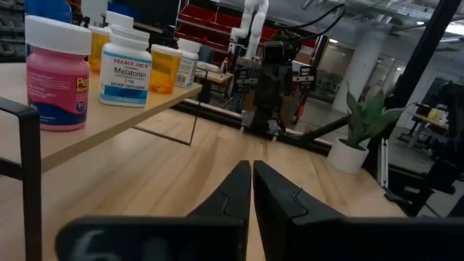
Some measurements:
Query: Cutting a taut straight cable from the camera to each object, which object, the pink bottle at (60, 40) or the white bottle at (126, 57), gets the shorter cable?
Result: the pink bottle
Query: Suppose the white bottle at (126, 57) were placed in the pink bottle at (60, 40)'s spot. Would it appear smaller in the camera image than it does now?
Result: no
